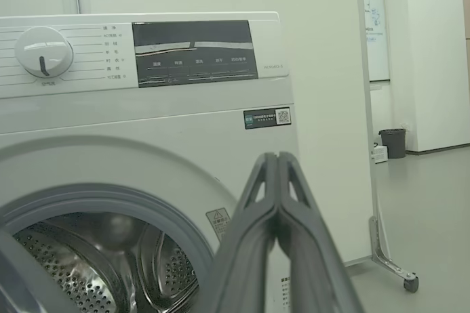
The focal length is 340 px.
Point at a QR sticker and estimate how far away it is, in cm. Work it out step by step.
Location: (267, 118)
Opposite edges: (244, 120), (290, 115)
Apparent span = sqrt((290 - 244)^2 + (120 - 115)^2) = 46 px
True span: about 5.8 cm
Depth = focal length * true span / apparent span = 340 * 5.8 / 46 = 42.9 cm
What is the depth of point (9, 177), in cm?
32.2
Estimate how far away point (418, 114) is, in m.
3.38
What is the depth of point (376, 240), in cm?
127.5
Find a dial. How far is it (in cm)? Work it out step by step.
Location: (43, 51)
Opposite edges: (24, 32), (63, 72)
Apparent span = sqrt((63 - 24)^2 + (72 - 32)^2) = 56 px
True span: about 5.1 cm
Depth = focal length * true span / apparent span = 340 * 5.1 / 56 = 31.0 cm
